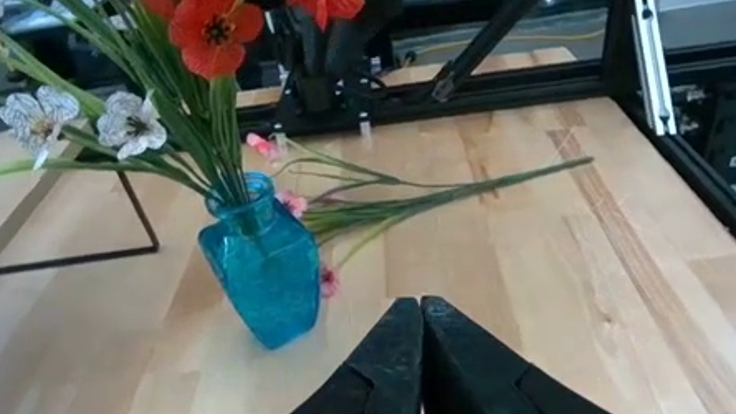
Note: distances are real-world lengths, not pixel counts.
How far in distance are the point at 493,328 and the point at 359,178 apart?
255mm

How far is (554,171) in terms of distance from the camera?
555mm

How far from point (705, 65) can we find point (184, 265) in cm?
64.5

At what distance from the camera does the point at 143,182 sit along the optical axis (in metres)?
0.657

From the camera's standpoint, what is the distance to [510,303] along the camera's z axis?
1.354 feet

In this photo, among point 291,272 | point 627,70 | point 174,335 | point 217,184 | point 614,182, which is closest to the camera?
point 217,184

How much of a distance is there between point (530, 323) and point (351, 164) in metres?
0.294

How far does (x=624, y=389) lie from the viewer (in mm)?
339

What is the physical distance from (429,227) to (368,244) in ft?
0.197

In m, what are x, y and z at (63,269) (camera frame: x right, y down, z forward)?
(-0.309, 0.063, 0.530)

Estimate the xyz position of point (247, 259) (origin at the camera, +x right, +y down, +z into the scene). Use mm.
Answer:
(-80, 35, 353)

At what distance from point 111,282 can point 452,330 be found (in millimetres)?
492

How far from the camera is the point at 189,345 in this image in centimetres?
42.3

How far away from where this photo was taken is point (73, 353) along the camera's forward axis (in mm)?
430

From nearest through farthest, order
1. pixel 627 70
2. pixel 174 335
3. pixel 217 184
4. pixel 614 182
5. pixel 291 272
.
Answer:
pixel 217 184, pixel 291 272, pixel 174 335, pixel 614 182, pixel 627 70

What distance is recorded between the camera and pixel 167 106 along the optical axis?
0.934 ft

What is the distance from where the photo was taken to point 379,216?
53.0 centimetres

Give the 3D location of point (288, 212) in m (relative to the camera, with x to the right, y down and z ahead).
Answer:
(-0.057, 0.004, 0.381)

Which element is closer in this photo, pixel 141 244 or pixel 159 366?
pixel 159 366

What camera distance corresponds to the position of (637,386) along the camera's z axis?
1.115ft

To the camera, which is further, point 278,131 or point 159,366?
point 278,131

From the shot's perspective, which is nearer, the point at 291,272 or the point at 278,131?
the point at 291,272

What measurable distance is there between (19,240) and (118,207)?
11.2 cm
